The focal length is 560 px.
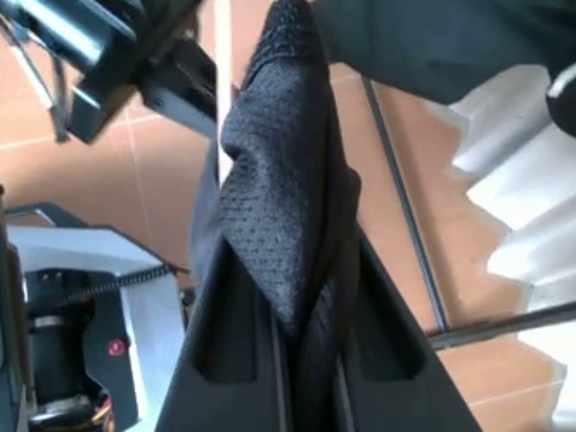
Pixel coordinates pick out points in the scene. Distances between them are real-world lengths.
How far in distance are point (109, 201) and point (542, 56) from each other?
0.941m

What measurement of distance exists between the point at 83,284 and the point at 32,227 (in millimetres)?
147

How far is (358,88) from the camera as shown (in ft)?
4.711

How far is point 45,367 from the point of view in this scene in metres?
0.945

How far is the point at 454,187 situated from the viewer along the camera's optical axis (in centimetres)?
137.9

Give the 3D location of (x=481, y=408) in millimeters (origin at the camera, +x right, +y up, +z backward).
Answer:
(424, -425, -1233)

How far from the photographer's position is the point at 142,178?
4.145ft

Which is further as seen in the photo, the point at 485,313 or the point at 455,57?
the point at 485,313

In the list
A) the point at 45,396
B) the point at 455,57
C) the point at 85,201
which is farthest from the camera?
the point at 85,201

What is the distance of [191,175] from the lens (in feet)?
4.193

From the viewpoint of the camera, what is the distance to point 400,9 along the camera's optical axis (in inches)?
22.35

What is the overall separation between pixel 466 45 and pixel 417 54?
5.1 cm

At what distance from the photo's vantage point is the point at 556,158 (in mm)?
1053

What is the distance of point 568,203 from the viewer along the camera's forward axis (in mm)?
1099

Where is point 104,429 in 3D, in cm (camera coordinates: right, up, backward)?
(-33.1, -38.6, -96.4)

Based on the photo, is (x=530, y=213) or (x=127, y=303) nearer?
(x=127, y=303)

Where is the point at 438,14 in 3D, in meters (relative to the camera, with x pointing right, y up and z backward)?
(0.146, 0.196, -0.556)

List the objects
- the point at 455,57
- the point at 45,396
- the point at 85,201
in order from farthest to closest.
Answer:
1. the point at 85,201
2. the point at 45,396
3. the point at 455,57

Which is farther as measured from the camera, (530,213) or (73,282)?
(530,213)

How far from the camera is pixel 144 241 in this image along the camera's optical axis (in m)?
1.223

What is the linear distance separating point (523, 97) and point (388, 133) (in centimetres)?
38.6

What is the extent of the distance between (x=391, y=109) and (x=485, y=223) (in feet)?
1.189

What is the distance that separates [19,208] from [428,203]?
913 millimetres
